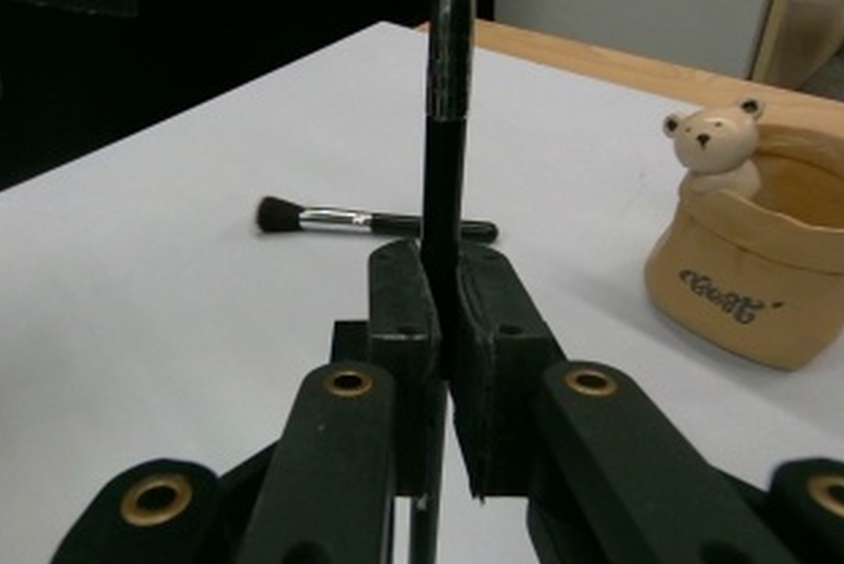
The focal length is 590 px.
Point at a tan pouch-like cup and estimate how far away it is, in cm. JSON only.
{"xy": [767, 263], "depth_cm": 21.6}
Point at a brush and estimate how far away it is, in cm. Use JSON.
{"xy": [281, 217], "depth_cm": 36.0}
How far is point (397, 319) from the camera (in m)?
0.08
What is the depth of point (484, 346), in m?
0.08
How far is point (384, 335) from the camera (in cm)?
8.0
